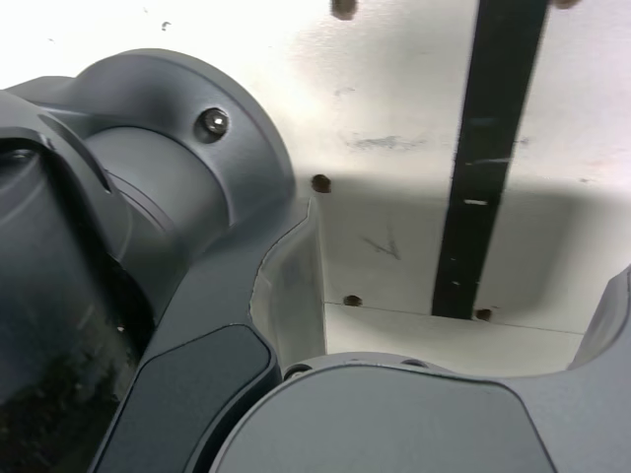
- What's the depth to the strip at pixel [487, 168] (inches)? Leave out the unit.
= 5.7
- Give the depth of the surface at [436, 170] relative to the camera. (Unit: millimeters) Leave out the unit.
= 149
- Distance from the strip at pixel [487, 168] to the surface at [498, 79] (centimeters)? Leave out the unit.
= 3.2
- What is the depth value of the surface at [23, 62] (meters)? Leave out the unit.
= 0.158
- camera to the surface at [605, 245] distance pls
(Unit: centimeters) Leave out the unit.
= 15.2
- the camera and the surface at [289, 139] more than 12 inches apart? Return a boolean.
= false
